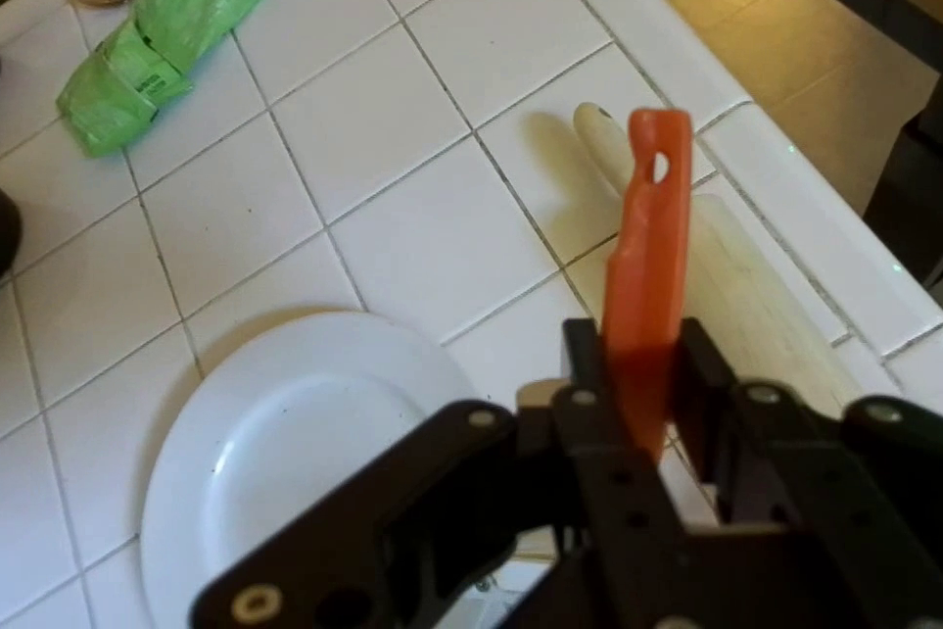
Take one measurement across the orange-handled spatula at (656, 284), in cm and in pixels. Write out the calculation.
True size: about 1.7 cm
Opposite edges: (605, 281), (685, 287)
Size in the image = sqrt((685 - 605)^2 + (287 - 281)^2) = 80 px
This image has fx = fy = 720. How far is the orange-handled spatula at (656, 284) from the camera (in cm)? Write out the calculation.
Depth = focal length * true size / size in the image = 720 * 1.7 / 80 = 15.3 cm
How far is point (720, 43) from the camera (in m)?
1.617
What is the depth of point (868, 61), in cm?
149.5
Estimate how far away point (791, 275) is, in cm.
36.9
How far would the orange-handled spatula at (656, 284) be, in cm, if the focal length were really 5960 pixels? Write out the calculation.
Depth = focal length * true size / size in the image = 5960 * 1.7 / 80 = 126.7 cm
